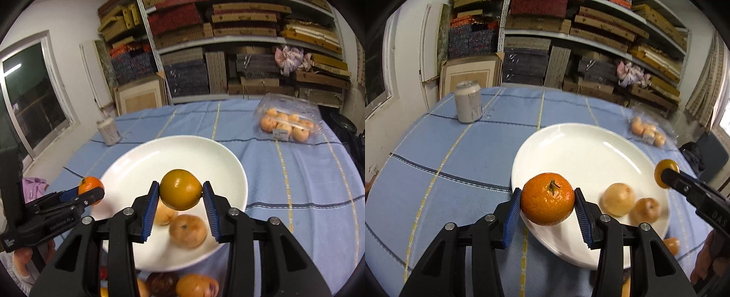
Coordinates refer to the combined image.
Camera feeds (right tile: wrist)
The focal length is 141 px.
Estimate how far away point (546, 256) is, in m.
0.131
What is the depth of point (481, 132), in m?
0.271
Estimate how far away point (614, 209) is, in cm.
15.8
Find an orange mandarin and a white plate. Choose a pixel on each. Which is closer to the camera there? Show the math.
Orange mandarin: at (547, 199), depth ≈ 10.0 cm
White plate: at (582, 146), depth ≈ 26.6 cm
Depths: 10.0 < 26.6
Closer: orange mandarin
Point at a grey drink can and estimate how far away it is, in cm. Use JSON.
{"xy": [468, 101], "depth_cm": 25.2}
